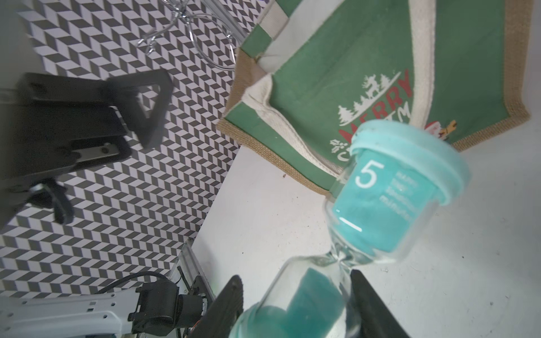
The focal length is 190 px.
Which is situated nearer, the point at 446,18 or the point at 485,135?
the point at 446,18

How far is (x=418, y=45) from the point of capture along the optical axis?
0.430 ft

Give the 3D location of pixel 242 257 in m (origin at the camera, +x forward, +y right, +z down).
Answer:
(0.452, -0.093, 0.182)

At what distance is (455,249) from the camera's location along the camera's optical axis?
0.697ft

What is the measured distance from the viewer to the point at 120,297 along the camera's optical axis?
356mm

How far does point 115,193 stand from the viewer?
57.5 centimetres

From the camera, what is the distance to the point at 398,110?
182 mm

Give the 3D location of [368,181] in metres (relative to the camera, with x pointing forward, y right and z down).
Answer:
(0.076, 0.035, 0.002)

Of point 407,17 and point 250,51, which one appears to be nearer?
point 407,17

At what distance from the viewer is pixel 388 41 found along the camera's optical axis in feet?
0.45

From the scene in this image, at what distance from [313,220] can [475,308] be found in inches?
8.76

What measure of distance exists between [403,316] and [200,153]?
2.304 ft

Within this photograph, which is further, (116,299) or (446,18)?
(116,299)

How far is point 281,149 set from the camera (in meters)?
0.21

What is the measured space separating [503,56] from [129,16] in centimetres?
78.9

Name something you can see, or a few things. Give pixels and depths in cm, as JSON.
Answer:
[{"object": "teal hourglass", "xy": [389, 198], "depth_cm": 7.2}, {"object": "canvas bag", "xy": [351, 59], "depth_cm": 14.0}]

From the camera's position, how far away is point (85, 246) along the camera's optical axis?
54.9cm

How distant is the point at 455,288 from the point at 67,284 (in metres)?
0.88
